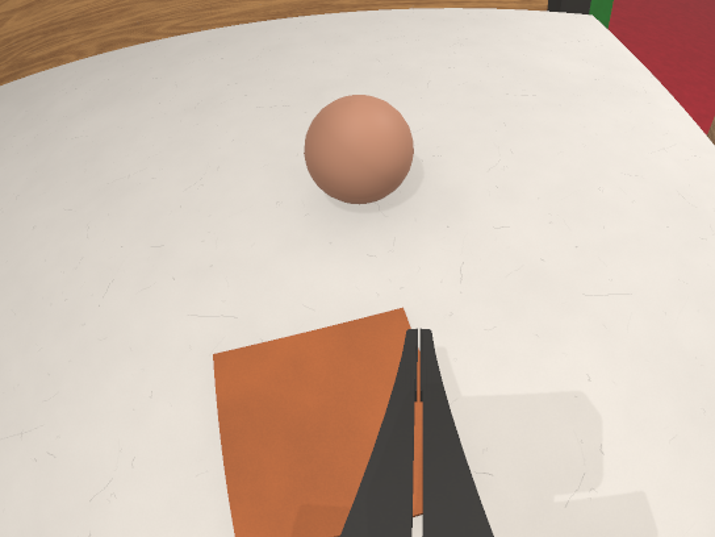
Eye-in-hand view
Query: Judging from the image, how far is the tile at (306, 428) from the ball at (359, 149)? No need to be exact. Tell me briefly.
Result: About 12 centimeters.
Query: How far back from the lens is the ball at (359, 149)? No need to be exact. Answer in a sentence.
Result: I'd estimate 21 centimeters.
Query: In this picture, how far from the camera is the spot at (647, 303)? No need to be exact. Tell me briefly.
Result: Estimated at 19 centimeters.
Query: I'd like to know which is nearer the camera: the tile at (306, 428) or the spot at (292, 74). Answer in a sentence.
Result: I'd say the tile at (306, 428).
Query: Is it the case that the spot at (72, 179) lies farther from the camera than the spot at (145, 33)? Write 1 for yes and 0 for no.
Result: 0
